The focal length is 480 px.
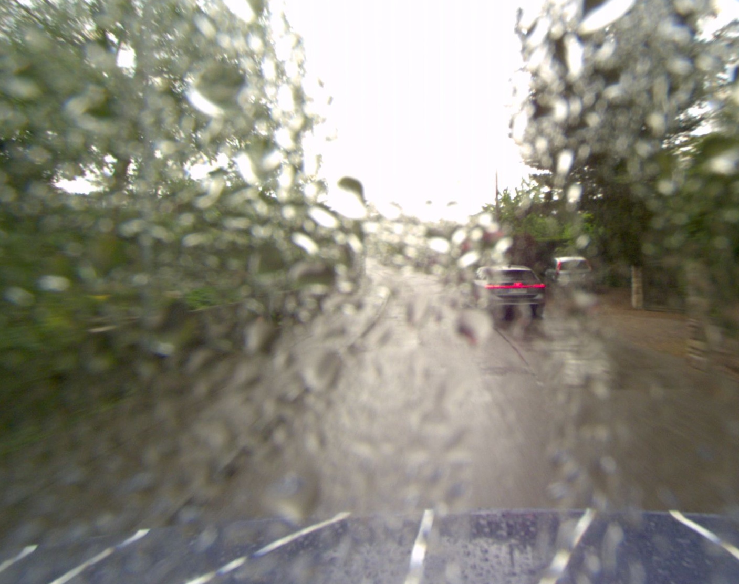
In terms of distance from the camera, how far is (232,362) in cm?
822

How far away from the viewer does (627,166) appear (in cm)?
1354

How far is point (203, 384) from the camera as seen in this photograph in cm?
682

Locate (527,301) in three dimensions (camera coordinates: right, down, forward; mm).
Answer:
(4326, 270, 12505)

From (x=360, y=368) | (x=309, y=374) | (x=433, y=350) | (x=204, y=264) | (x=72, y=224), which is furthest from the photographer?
(x=72, y=224)

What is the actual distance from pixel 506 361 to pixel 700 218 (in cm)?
390

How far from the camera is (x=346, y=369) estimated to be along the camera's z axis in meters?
8.06

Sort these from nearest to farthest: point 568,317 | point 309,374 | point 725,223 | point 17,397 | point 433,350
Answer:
point 17,397 < point 725,223 < point 309,374 < point 433,350 < point 568,317

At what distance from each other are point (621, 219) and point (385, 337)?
8.40 m

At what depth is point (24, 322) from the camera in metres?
5.33

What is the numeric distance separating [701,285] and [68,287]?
1001cm

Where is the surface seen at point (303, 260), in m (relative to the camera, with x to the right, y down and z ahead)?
(-2.05, -1.05, 16.19)

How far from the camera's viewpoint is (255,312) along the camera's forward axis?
9.36 meters

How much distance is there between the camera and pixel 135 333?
6.06 metres

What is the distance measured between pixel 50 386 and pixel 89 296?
4567 millimetres

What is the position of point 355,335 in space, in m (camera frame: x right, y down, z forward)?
(-0.23, 0.97, 11.08)

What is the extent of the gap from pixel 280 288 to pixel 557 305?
1017cm

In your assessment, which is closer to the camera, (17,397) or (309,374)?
(17,397)

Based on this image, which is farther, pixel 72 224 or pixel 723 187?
pixel 72 224

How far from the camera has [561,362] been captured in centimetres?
789

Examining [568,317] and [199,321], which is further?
[568,317]

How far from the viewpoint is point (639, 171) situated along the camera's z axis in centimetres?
1212

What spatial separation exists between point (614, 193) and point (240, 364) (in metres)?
12.3
